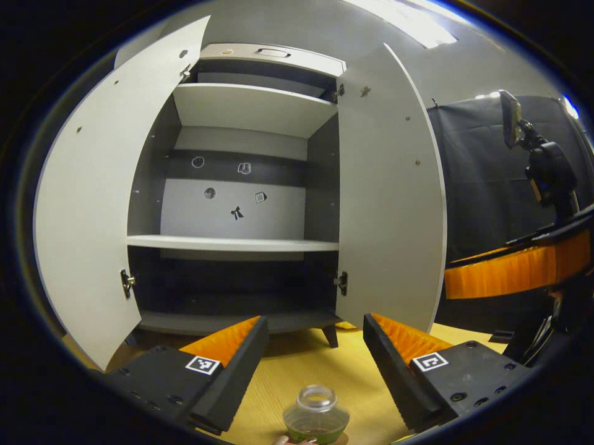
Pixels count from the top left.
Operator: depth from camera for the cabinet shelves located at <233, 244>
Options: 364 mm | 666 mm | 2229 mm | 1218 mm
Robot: 364 mm
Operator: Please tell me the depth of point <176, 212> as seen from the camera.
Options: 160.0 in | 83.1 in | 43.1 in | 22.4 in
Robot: 22.4 in
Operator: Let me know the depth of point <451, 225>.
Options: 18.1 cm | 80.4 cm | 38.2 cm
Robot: 80.4 cm
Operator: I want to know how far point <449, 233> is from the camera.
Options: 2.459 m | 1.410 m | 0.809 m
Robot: 0.809 m
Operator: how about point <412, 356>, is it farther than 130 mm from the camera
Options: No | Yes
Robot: No
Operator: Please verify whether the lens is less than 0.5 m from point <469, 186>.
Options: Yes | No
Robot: No
